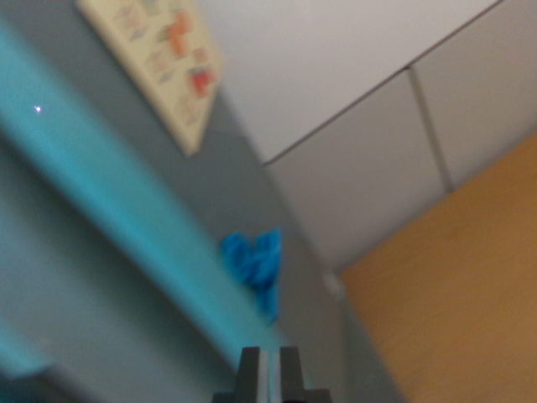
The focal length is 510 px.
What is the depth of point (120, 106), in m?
0.204
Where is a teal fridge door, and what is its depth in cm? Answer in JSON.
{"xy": [126, 209], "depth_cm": 16.2}
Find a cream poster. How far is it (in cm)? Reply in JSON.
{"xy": [164, 59], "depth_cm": 24.0}
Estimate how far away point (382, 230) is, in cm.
65.8
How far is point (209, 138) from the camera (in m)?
0.278
